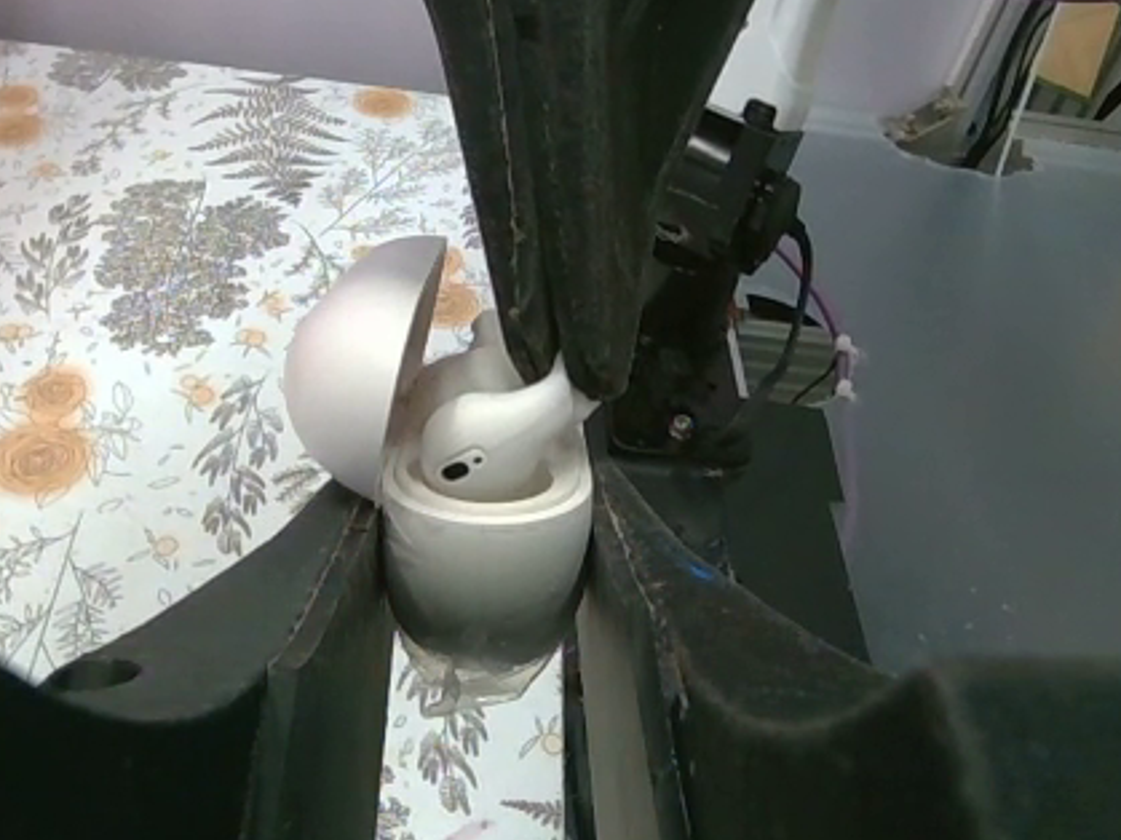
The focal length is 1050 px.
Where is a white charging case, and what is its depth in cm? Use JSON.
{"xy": [480, 571], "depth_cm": 11.0}
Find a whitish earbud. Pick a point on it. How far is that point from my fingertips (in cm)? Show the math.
Where the fingertips would meet: at (488, 479), depth ≈ 14.9 cm
Whitish earbud: at (485, 437), depth ≈ 11.4 cm
Forward = object depth - fingertip depth = 11.4 - 14.9 = -3.5 cm
Right of the fingertips ≈ 0.0 cm
Down from the fingertips ≈ -0.9 cm
Straight-line distance = sqrt(forward^2 + right^2 + down^2) = sqrt((-3.5)^2 + 0.0^2 + (-0.9)^2) = 3.6 cm
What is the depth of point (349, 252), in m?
0.602
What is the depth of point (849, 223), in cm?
69.5
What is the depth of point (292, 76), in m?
0.791
